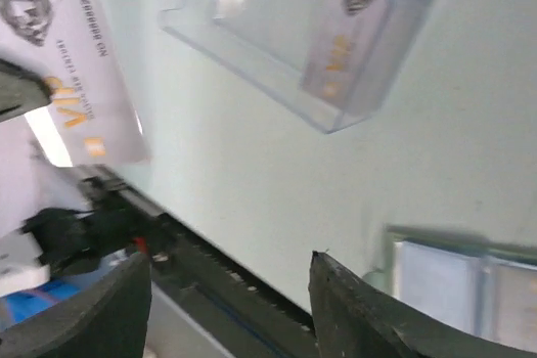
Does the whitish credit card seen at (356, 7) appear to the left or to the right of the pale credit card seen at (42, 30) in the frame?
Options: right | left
right

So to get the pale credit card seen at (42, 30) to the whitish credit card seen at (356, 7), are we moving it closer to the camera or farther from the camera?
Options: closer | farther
farther

